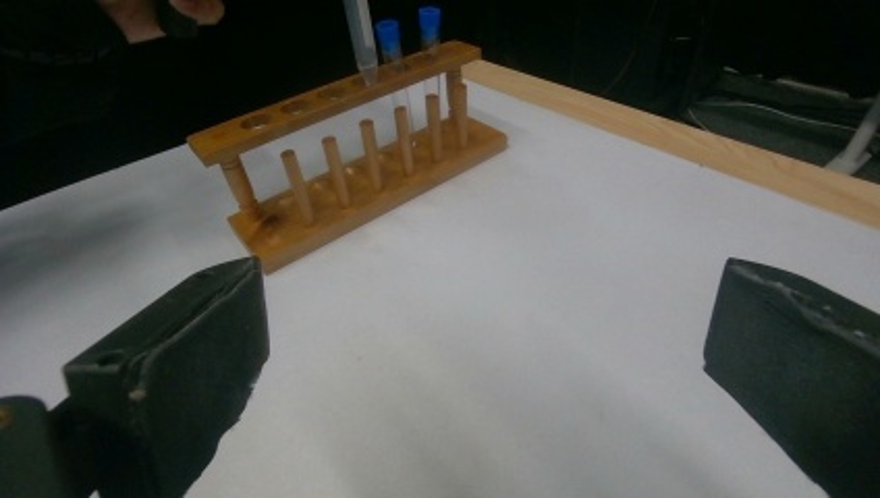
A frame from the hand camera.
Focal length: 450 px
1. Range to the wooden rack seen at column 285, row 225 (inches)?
13.2 in
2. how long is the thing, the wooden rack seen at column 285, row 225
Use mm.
206 mm
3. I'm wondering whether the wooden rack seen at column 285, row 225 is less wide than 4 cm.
No
